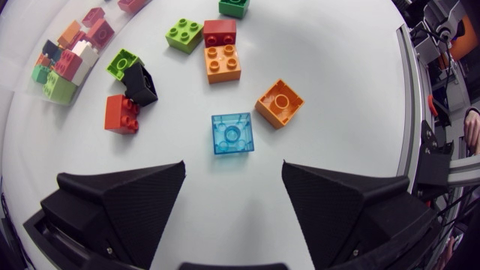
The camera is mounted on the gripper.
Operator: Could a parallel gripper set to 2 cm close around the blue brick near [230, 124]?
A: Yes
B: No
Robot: B
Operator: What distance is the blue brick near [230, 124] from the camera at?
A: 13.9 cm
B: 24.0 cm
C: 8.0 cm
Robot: A
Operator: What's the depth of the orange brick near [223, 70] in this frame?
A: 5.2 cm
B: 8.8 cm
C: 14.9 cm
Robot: C
